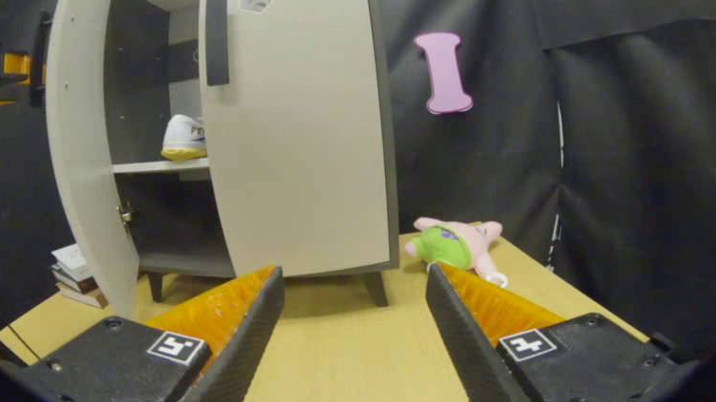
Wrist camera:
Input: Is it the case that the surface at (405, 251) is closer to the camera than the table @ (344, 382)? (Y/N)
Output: N.
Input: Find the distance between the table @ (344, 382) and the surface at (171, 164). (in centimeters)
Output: About 46 cm.
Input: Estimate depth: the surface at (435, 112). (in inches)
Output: About 35 in.
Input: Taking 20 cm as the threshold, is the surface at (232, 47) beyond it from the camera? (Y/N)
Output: Y.
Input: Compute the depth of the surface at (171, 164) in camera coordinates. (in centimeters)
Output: About 43 cm.
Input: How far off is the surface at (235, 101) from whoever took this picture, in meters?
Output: About 0.36 m.
